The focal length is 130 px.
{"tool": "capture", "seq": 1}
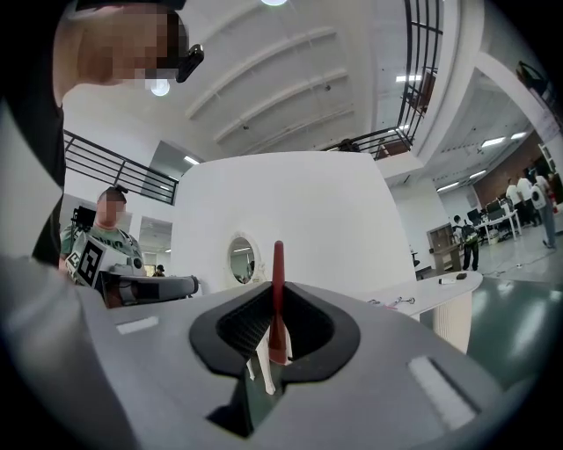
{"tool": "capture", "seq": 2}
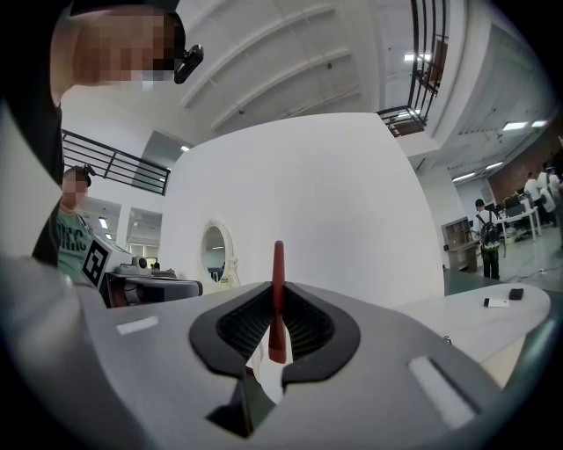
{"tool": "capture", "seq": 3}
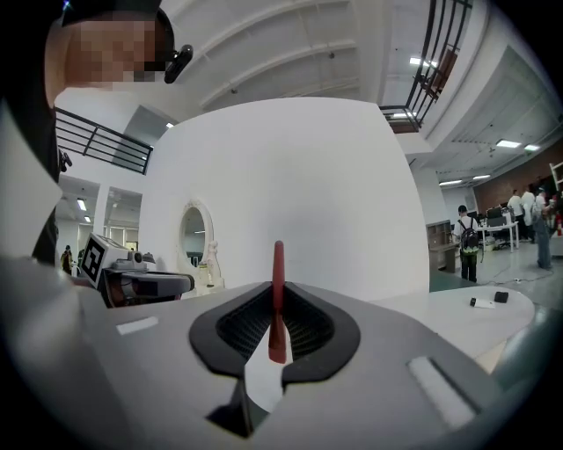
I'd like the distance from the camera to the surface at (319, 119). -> 80 centimeters
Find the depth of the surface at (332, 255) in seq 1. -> 113 centimeters
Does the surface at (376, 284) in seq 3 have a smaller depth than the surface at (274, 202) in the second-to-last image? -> yes
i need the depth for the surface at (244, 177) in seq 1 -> 185 centimeters
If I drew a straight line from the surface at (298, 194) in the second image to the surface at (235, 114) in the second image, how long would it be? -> 516 centimeters
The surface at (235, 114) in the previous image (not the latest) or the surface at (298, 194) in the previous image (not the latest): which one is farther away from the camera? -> the surface at (235, 114) in the previous image (not the latest)
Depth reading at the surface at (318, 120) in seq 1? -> 436 centimeters
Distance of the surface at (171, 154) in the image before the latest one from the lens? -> 438 centimeters
